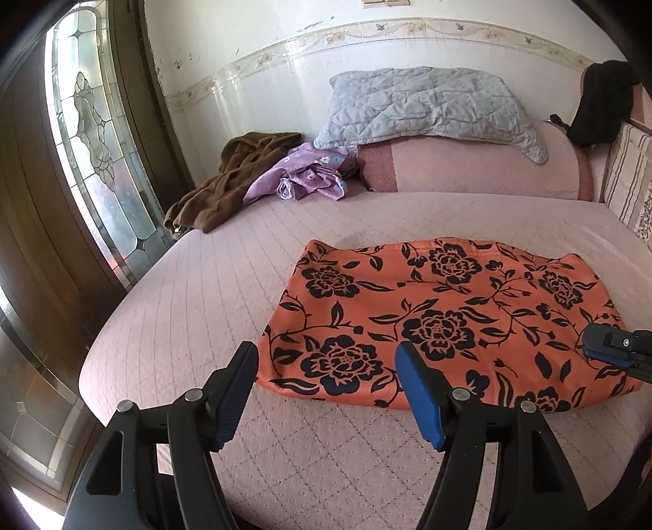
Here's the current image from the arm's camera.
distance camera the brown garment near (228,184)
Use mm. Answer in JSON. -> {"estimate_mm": 652}
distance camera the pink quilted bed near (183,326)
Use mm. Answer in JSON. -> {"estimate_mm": 339}
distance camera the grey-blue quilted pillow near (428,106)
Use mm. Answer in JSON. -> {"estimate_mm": 446}
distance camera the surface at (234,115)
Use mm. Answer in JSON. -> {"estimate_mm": 854}
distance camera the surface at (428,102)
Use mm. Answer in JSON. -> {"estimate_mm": 444}
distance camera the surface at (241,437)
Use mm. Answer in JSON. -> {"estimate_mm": 197}
